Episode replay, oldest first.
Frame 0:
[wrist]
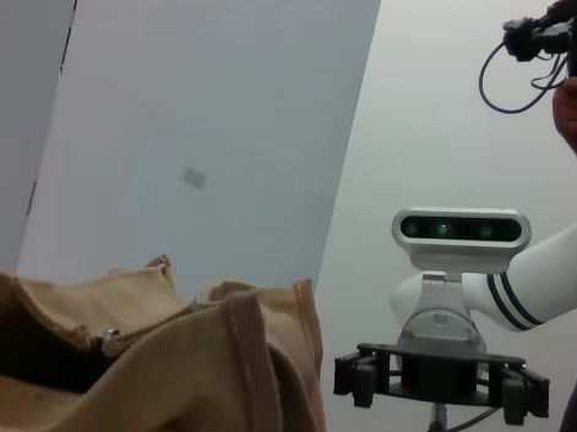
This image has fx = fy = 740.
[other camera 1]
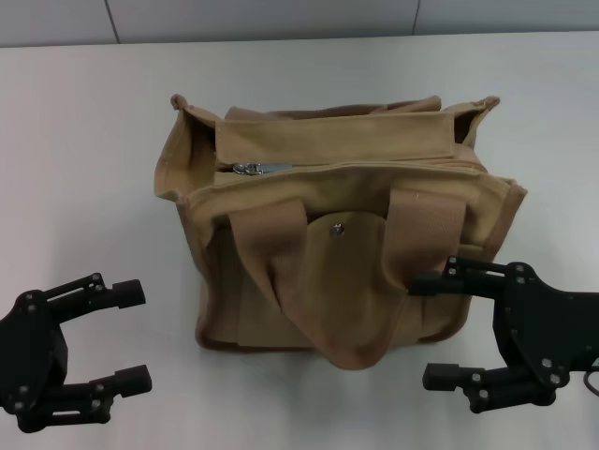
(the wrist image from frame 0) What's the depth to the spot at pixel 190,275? 1.037 metres
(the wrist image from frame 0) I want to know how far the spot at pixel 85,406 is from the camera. 0.211 metres
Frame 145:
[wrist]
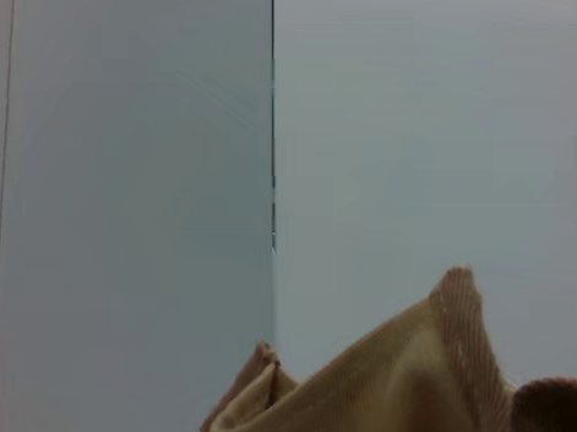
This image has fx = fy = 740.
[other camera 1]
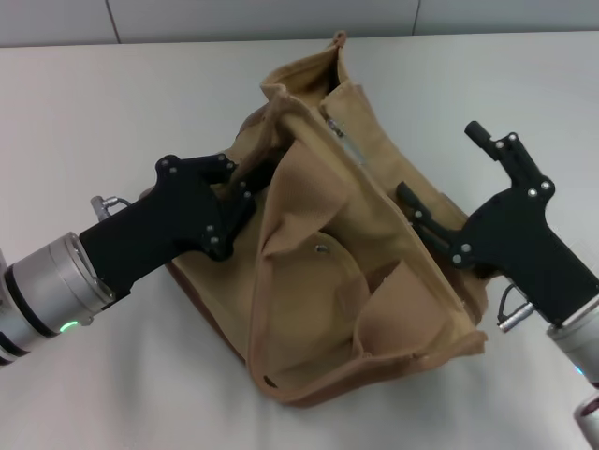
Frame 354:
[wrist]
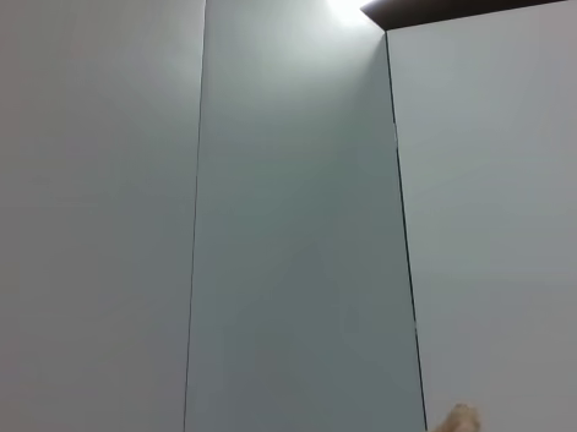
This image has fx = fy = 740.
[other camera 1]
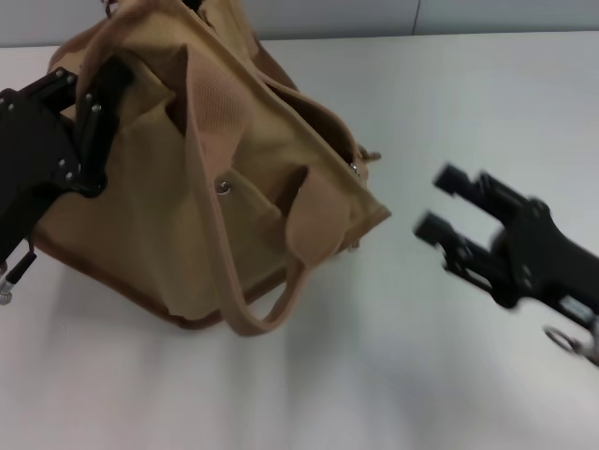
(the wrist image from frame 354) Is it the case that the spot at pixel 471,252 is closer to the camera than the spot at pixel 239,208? no
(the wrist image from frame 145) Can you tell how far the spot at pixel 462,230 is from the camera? 0.924 metres
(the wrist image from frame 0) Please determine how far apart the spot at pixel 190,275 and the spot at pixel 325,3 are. 0.434 metres
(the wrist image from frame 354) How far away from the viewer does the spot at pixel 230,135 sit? 0.812 metres
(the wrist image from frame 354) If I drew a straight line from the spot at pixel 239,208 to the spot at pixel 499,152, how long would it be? 0.497 metres
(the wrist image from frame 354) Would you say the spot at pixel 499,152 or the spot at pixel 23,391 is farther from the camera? the spot at pixel 499,152
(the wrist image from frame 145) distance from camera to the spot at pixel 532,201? 0.937 metres
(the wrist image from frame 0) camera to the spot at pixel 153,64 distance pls 0.977 metres
